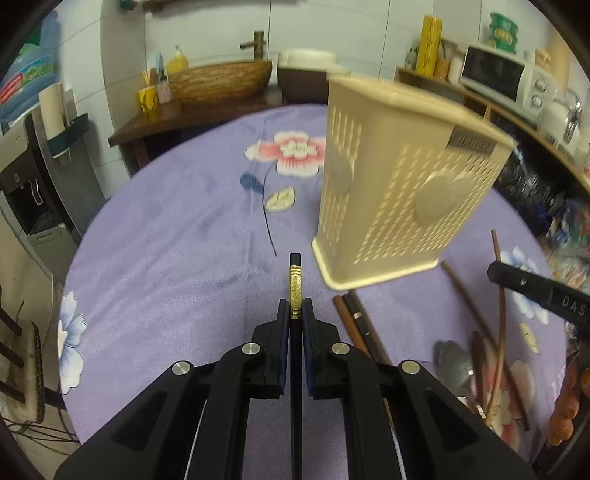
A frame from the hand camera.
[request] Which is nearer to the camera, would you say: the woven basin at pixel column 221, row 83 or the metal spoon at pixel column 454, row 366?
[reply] The metal spoon
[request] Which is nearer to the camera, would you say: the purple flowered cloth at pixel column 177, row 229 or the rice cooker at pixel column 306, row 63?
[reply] The purple flowered cloth
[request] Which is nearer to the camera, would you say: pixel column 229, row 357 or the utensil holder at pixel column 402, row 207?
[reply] Pixel column 229, row 357
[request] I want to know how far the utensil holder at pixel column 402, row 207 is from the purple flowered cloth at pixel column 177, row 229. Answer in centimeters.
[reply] ~22.0cm
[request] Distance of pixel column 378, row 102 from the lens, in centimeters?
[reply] ~7.8cm
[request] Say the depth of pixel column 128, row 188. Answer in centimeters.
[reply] ~27.6cm
